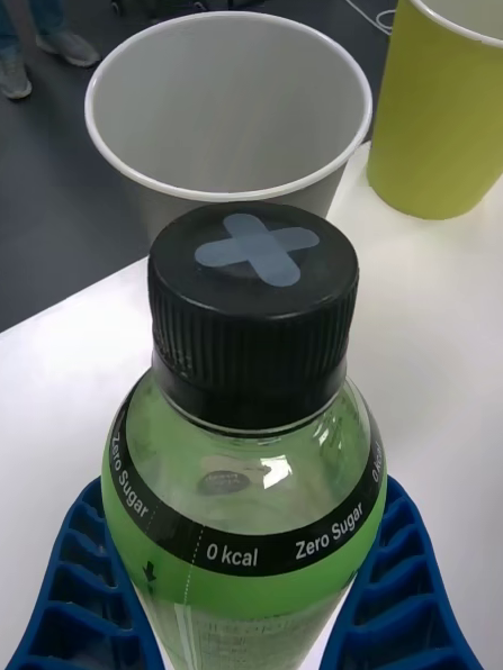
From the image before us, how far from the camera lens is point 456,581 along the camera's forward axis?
38.6 cm

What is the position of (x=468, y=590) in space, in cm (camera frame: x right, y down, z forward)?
(18.8, 22.2, 38.3)

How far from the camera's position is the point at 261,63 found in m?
0.393

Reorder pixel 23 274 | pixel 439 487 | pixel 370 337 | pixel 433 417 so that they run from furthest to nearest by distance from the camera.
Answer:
1. pixel 23 274
2. pixel 370 337
3. pixel 433 417
4. pixel 439 487

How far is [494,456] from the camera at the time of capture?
43.4 centimetres

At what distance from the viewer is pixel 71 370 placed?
0.464m

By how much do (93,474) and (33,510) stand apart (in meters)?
0.061

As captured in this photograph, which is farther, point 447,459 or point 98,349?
point 98,349

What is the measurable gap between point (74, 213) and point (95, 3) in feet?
3.854

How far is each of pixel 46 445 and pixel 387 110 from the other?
19.82 inches

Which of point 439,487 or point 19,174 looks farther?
point 19,174

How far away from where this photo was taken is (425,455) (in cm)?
43.4

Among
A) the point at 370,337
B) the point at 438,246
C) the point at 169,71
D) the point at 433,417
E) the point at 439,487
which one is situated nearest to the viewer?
the point at 169,71

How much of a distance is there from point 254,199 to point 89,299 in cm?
29.8

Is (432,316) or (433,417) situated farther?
(432,316)

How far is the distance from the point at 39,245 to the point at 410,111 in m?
1.361

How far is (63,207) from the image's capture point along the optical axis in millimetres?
1553

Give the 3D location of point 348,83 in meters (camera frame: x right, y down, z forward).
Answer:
(0.075, -0.195, 0.341)

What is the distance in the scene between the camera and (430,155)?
475 millimetres

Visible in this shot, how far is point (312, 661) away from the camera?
14.06 inches

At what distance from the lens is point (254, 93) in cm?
41.7

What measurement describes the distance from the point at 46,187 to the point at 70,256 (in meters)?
0.335

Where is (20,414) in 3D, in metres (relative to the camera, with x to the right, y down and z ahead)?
(-0.234, 0.081, 0.442)
